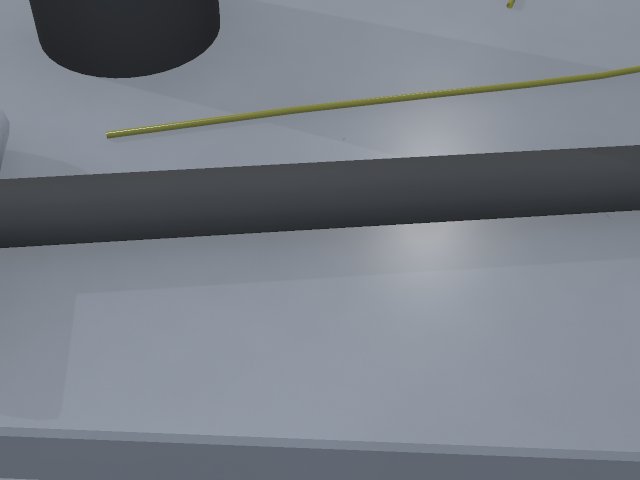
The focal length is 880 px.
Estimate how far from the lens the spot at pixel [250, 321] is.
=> 30.2 cm
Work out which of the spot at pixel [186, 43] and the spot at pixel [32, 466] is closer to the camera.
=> the spot at pixel [32, 466]
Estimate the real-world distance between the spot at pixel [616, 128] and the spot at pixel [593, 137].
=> 1.3 cm
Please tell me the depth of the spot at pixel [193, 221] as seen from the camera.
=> 31.4 cm
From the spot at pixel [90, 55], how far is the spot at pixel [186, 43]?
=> 4.3 cm
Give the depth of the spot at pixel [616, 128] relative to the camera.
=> 38.0 cm
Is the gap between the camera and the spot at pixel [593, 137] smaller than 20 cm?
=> no
